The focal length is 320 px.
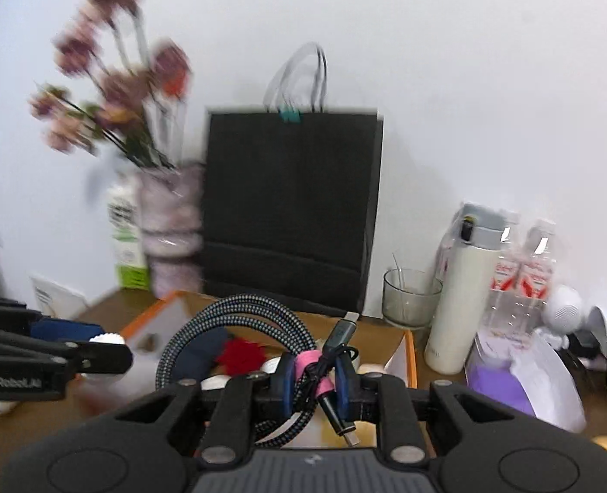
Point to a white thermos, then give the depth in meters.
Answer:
(464, 292), 0.355 meters

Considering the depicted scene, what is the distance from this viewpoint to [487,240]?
0.326 meters

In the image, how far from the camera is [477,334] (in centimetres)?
38.2

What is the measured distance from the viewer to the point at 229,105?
50.4 centimetres

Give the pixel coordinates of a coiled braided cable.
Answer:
(235, 310)

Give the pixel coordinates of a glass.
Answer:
(409, 296)

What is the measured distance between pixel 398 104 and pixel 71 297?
3.413ft

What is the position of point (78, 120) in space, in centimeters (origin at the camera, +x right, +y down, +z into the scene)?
(-35.3, -20.9, 38.7)

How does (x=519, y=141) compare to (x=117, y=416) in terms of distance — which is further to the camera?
(x=519, y=141)

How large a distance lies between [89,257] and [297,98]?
691mm

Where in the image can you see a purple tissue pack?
[499, 375]

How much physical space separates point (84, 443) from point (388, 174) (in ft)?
1.579

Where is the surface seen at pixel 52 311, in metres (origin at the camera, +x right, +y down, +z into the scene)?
(-0.946, 0.207, 0.915)

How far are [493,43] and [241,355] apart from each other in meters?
0.571

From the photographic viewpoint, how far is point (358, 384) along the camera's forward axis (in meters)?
0.097

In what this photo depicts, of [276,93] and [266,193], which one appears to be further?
[276,93]

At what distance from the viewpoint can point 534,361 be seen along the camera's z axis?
0.265m

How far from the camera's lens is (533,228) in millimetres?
407

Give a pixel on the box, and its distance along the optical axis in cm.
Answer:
(409, 352), 33.3 cm

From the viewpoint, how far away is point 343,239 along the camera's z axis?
15.90 inches

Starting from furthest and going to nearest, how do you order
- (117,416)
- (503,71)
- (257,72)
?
(257,72) → (503,71) → (117,416)

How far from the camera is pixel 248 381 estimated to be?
0.288 feet
